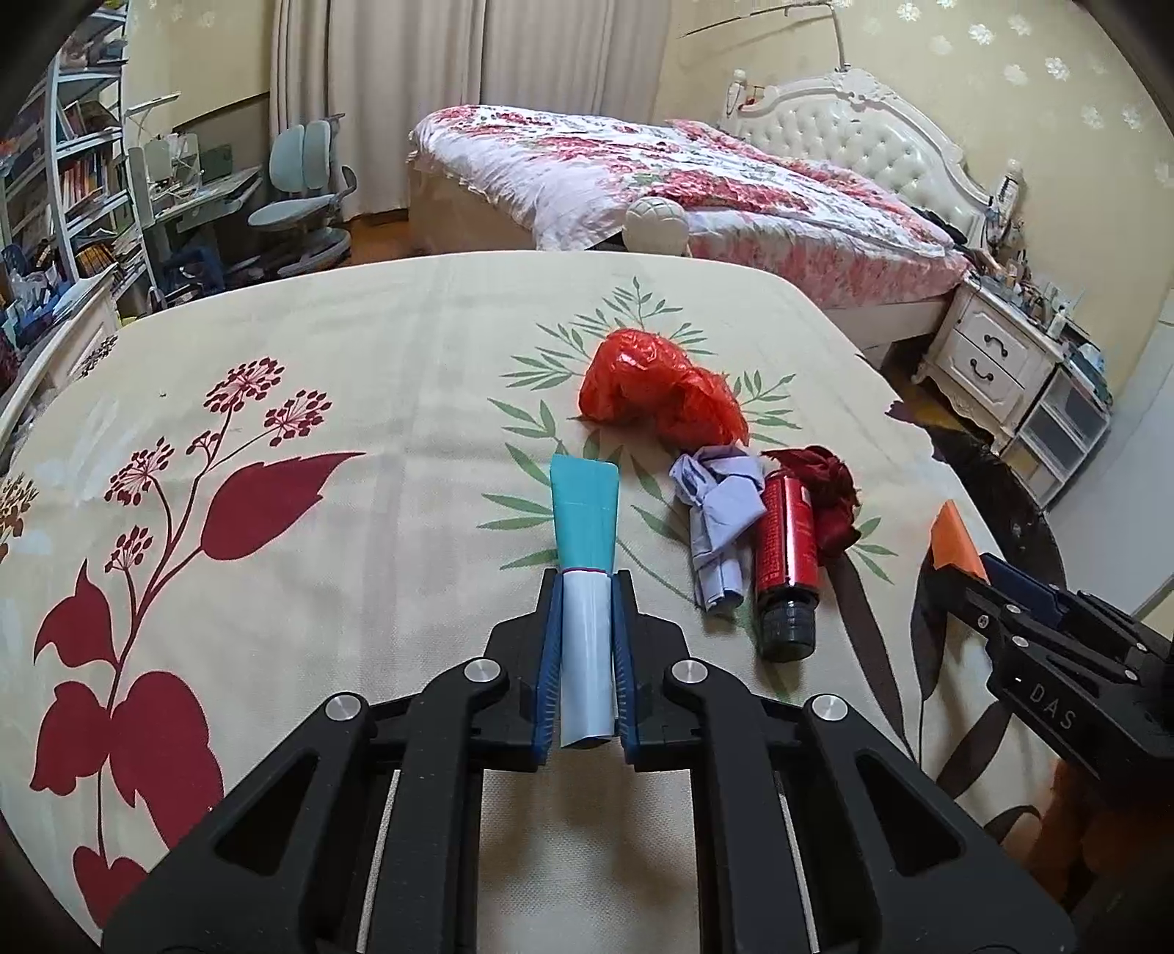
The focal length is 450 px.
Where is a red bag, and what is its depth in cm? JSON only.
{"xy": [637, 376], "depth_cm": 17.8}
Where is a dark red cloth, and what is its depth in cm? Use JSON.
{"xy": [825, 475], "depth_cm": 16.3}
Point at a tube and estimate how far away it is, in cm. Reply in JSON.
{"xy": [585, 488], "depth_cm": 14.1}
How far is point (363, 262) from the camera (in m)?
1.84
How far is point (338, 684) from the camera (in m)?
0.12
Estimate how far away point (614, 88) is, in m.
2.23
